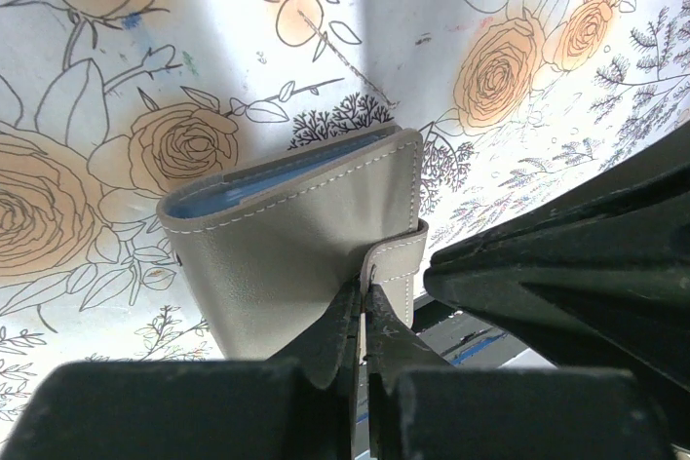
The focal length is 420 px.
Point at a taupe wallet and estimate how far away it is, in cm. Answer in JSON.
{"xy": [294, 221], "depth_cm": 11.5}
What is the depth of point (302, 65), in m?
0.107
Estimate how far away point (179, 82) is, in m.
0.094
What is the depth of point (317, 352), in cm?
8.4
